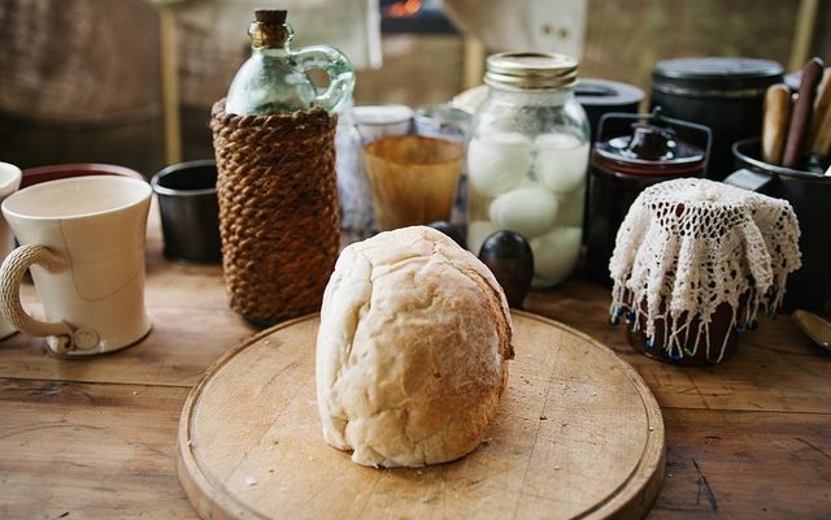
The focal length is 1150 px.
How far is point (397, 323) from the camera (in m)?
0.726
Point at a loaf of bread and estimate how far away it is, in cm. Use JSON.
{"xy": [409, 351], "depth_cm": 72.2}
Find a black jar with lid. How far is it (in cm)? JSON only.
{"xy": [634, 172], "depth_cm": 92.3}
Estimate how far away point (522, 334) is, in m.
0.875
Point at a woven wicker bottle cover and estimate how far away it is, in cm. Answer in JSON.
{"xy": [275, 209], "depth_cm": 87.4}
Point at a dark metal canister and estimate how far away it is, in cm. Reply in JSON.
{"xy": [716, 99], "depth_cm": 99.0}
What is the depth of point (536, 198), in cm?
94.2
